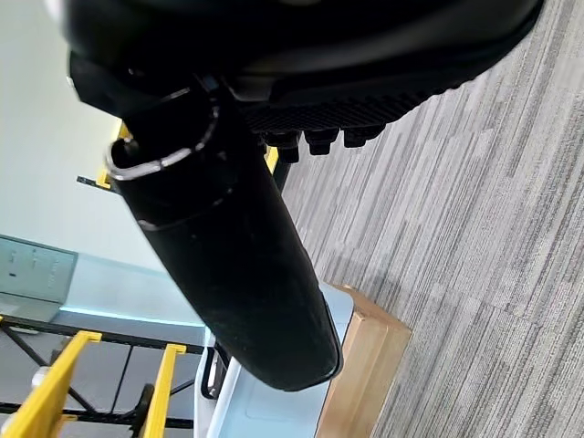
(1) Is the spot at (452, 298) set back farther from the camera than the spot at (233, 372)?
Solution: Yes
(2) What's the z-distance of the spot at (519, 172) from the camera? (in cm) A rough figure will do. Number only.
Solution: 67
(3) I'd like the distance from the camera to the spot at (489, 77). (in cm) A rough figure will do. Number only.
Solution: 84
